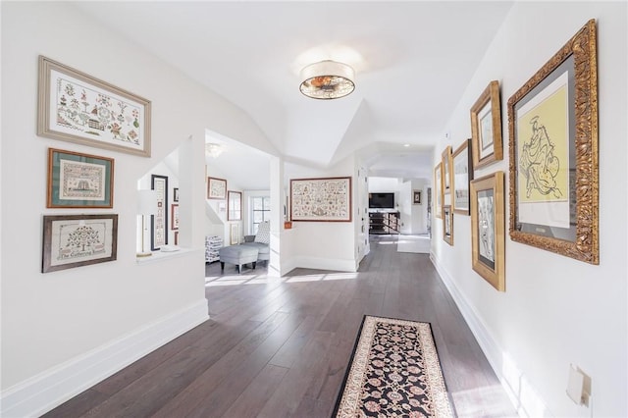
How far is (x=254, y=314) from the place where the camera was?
303cm

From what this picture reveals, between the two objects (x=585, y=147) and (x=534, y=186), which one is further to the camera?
(x=534, y=186)

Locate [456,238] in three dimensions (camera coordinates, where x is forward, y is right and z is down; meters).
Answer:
(3.37, 1.72, 0.36)

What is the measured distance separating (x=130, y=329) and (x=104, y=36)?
2.13m

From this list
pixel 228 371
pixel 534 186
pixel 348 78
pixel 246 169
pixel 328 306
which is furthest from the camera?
pixel 246 169

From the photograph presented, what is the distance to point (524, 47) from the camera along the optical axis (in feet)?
5.17

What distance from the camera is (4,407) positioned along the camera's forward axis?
145 centimetres

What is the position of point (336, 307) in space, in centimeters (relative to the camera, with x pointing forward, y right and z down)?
(325, 26, 115)

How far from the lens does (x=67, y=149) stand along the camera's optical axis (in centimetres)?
176

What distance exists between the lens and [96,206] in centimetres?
191

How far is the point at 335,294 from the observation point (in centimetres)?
373

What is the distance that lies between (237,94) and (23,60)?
5.69 feet

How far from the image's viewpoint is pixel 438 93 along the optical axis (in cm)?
301

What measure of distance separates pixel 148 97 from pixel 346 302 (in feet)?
9.63

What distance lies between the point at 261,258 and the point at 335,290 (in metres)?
2.13

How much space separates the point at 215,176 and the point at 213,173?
3.8 inches

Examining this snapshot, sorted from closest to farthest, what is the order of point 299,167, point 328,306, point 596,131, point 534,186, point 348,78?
point 596,131 < point 534,186 < point 348,78 < point 328,306 < point 299,167

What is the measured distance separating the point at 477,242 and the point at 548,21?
1600 millimetres

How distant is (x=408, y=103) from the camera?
330 cm

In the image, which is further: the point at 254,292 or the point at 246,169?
the point at 246,169

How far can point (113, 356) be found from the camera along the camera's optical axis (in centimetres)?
197

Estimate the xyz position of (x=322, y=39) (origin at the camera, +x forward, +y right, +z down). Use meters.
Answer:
(2.04, 0.06, -1.24)

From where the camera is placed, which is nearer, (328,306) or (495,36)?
(495,36)
